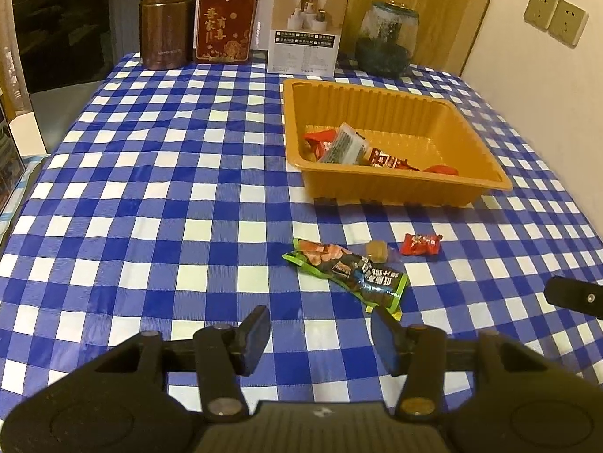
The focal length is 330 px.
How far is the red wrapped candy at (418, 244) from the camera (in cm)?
34.7
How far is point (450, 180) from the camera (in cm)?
33.2
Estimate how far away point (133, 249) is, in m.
0.275
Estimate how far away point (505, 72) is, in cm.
62.8
